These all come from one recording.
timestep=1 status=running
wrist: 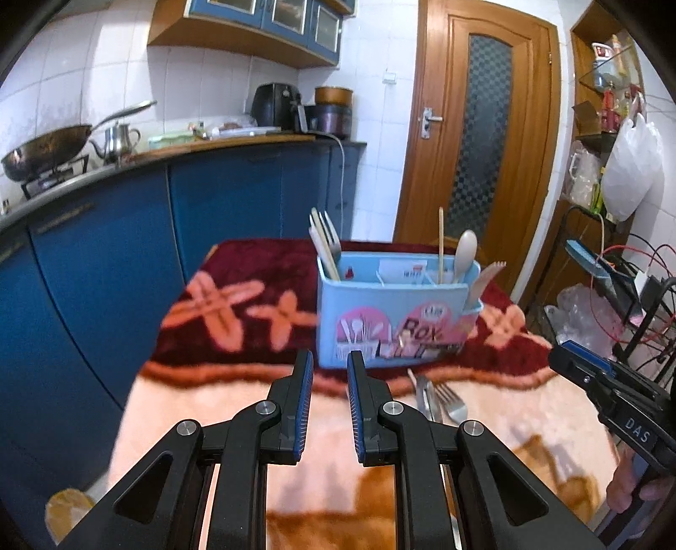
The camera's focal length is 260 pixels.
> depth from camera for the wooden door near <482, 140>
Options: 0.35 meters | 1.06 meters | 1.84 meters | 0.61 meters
1.06 meters
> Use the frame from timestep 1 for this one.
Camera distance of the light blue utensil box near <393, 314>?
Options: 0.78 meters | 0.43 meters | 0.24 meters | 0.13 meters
0.24 meters
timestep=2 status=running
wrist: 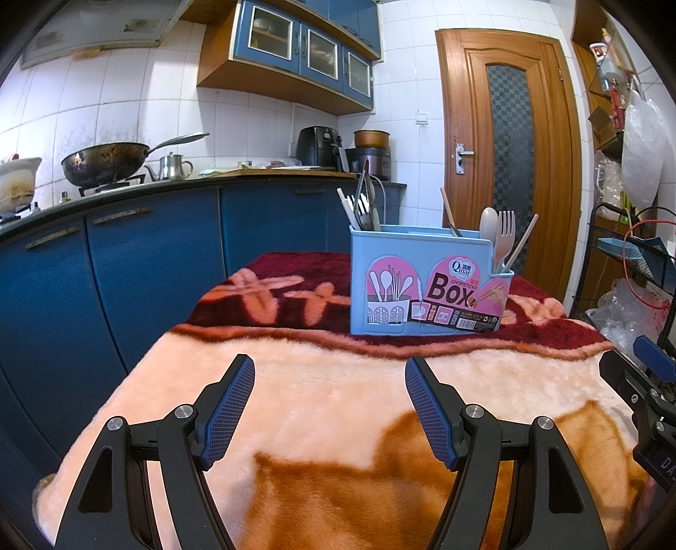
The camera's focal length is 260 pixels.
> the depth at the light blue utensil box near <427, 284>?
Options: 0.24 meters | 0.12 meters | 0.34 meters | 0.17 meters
0.24 meters
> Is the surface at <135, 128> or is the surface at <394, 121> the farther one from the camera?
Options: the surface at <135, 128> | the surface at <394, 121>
the surface at <394, 121>
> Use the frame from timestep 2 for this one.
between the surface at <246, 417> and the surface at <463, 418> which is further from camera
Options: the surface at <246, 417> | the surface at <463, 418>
the surface at <246, 417>
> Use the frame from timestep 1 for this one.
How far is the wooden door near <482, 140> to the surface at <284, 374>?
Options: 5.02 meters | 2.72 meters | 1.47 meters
1.47 meters
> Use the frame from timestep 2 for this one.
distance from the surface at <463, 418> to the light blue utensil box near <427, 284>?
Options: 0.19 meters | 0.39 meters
0.19 meters
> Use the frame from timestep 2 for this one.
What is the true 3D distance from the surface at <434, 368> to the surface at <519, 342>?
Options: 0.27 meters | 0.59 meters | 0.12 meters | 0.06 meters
0.12 meters
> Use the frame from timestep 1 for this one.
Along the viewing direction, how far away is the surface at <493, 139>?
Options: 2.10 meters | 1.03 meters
1.03 meters
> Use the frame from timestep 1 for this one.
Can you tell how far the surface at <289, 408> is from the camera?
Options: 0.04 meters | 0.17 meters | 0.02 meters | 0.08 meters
0.08 meters
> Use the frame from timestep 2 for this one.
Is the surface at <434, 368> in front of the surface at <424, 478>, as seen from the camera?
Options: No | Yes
No
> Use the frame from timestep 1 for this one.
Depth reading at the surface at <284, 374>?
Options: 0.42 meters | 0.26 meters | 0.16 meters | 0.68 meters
0.26 meters
